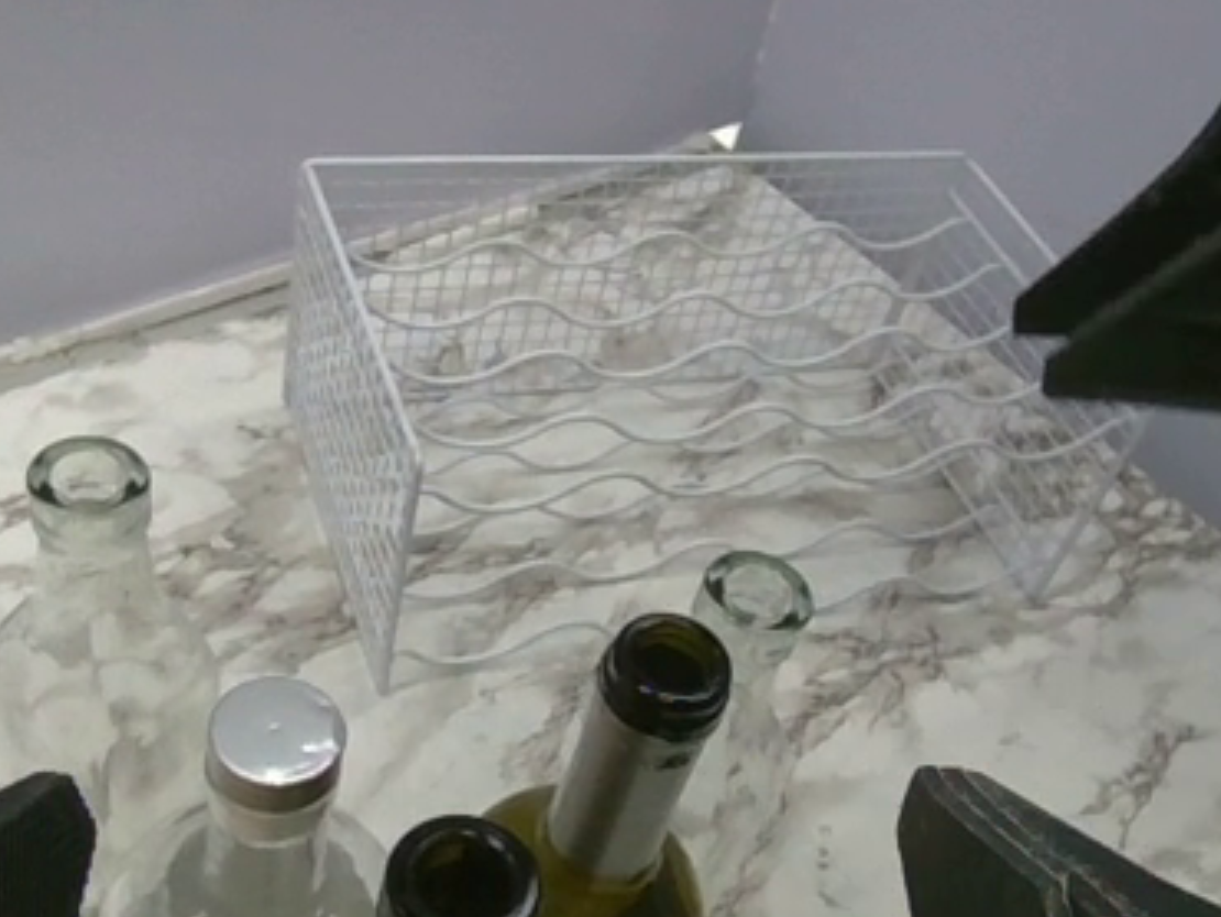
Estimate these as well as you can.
[request] If this photo were printed on thin paper, held up to a light and viewed from the back, on which side would the silver cap located at column 282, row 720 be: left or right? Answer in JSON.
[reply] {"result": "right"}
[request] If something struck the silver cap located at column 282, row 720 on its right as seen in the photo, would the silver cap located at column 282, row 720 move toward the edge or the middle of the frame? Answer in JSON.
[reply] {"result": "the edge"}
